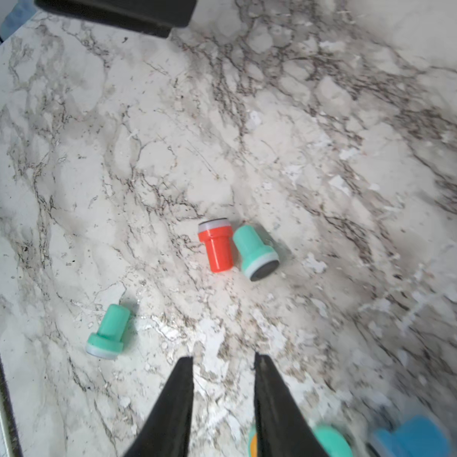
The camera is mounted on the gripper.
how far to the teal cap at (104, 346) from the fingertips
Around 0.126 m
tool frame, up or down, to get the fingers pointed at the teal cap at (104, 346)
Down
